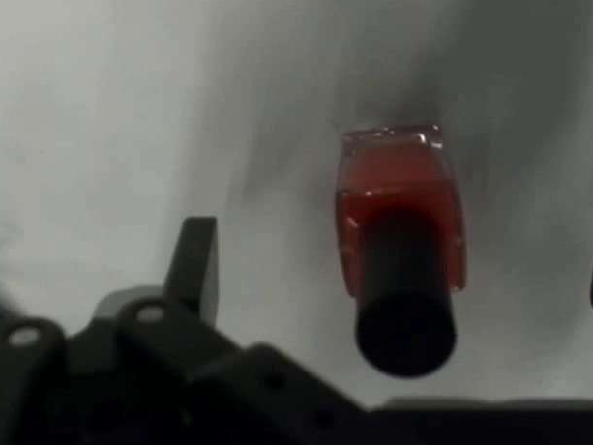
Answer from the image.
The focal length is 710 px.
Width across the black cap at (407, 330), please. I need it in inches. 0.6 in.
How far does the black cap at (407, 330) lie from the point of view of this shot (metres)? 0.123 m.
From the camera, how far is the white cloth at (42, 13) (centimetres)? 19.3 cm.
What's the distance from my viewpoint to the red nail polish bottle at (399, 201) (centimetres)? 15.3 cm.
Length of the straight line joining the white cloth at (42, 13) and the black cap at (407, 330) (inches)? 5.1 in.
